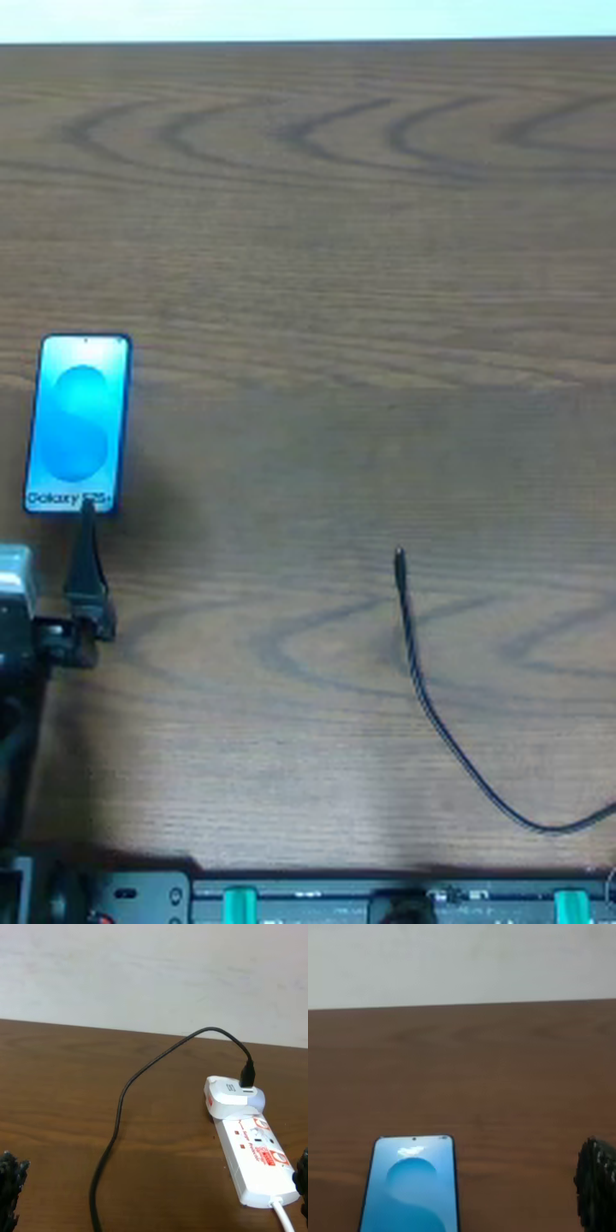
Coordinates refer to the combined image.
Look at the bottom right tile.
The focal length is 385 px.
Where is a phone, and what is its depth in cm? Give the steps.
Position in the image: (411, 1187)
Opposite edges: (367, 1184), (456, 1184)
Size in pixels = 456 − 367 = 89 px
Actual size ≈ 7.2 cm
Depth = focal length × actual size ÷ size in pixels = 385 × 7.2 ÷ 89 = 31.1 cm
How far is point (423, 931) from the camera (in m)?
0.579
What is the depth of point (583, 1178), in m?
0.094
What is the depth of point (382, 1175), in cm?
32.1
